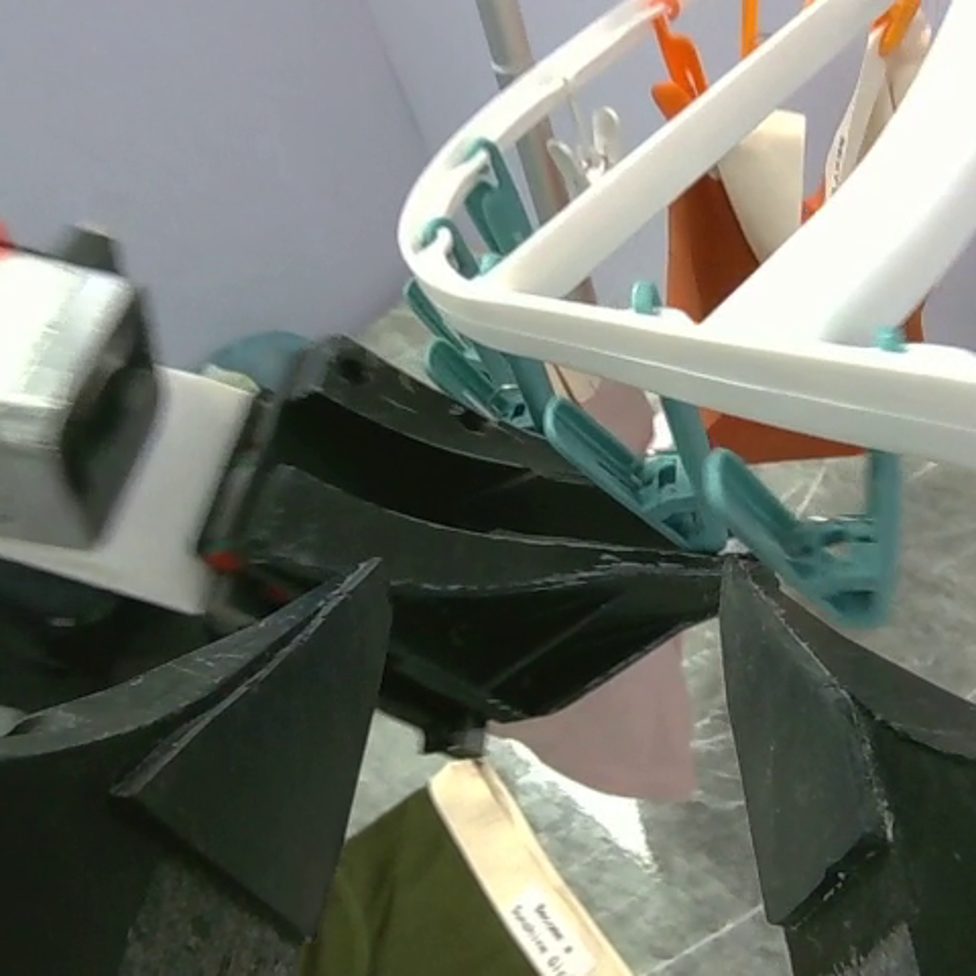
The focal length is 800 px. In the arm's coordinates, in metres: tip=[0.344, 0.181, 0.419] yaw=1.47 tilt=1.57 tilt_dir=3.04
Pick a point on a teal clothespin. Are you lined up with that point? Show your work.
Teal clothespin: at (659, 486)
Going straight down, the gripper lands at: (745, 964)
Offset right in the picture ≈ 0.018 m (measured in the arm's xy plane; from this camera angle, the point appears left of the landing spot)
Offset up in the picture ≈ 0.043 m
Picture right, in the arm's axes = (cos(yaw), sin(yaw)) = (cos(1.47), sin(1.47)) = (0.101, 0.995)
Picture up, in the arm's axes = (-sin(yaw), cos(yaw)) = (-0.995, 0.101)
Move = offset right · picture right + offset up · picture up = 0.018 · (0.101, 0.995) + 0.043 · (-0.995, 0.101) = (-0.041, 0.022) m
New position = tip + move = (0.344, 0.181) + (-0.041, 0.022) = (0.303, 0.203) m
Distance to move = √((-0.041)² + 0.022²) = 0.047 m
Lined up (within 0.02 m)? 0.047 ≥ 0.02, so no
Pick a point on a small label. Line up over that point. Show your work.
Small label: at (552, 946)
Going straight down, the gripper lands at: (745, 964)
Offset right in the picture ≈ -0.115 m
Offset up in the picture ≈ 0.013 m
Picture right, in the arm's axes = (cos(yaw), sin(yaw)) = (cos(1.47), sin(1.47)) = (0.101, 0.995)
Picture up, in the arm's axes = (-sin(yaw), cos(yaw)) = (-0.995, 0.101)
Move = offset right · picture right + offset up · picture up = -0.115 · (0.101, 0.995) + 0.013 · (-0.995, 0.101) = (-0.025, -0.113) m
New position = tip + move = (0.344, 0.181) + (-0.025, -0.113) = (0.319, 0.068) m
Distance to move = √((-0.025)² + (-0.113)²) = 0.116 m
Lined up before moving (within 0.02 m)? 0.116 ≥ 0.02, so no
